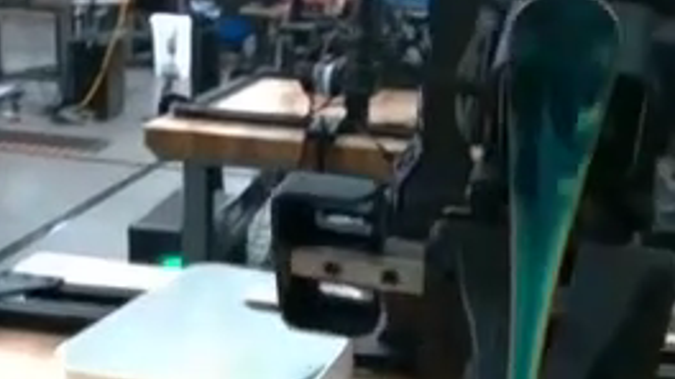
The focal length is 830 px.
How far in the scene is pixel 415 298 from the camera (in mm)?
282

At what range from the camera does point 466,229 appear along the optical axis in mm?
249

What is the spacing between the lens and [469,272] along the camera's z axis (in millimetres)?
240

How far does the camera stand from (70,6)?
17.679 ft

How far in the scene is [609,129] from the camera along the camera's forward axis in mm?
245

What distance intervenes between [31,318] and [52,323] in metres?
0.018

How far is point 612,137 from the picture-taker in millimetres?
246

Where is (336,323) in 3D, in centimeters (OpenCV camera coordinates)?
(0.0, 4.9, 30.3)

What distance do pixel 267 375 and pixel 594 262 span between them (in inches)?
15.59

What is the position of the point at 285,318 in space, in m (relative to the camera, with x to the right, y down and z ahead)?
(-0.018, 0.047, 0.304)

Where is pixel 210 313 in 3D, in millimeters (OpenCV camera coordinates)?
(-93, 94, 633)

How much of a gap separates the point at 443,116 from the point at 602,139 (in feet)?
1.080

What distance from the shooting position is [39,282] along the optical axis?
0.775 meters

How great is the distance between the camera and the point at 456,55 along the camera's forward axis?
571 millimetres

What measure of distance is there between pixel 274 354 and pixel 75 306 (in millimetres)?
223

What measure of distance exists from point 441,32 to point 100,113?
530.0 cm

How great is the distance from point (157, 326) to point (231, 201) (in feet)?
4.785

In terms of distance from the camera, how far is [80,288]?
774 mm
